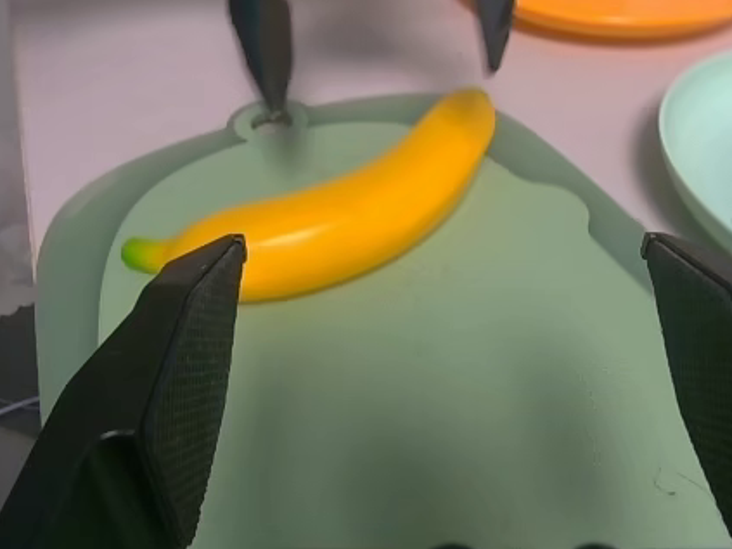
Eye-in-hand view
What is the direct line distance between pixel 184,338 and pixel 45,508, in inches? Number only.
1.1
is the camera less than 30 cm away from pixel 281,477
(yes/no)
Yes
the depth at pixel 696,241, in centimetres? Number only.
25.1
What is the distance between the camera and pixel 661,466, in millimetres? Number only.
188
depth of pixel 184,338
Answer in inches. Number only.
3.8
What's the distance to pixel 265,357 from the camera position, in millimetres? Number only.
221
